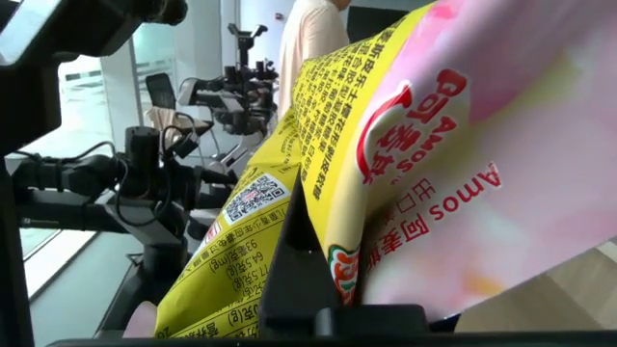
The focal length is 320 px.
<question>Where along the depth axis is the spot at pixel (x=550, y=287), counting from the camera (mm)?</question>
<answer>~784 millimeters</answer>
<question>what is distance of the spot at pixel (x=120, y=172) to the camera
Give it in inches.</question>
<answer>~20.7 inches</answer>
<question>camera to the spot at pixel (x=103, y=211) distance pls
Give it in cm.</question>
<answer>~54.4 centimeters</answer>
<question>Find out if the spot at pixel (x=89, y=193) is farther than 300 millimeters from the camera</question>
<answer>yes</answer>
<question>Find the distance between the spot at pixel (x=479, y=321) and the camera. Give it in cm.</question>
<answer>~68.9 centimeters</answer>
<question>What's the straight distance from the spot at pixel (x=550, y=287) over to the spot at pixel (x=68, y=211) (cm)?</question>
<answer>~107.9 centimeters</answer>
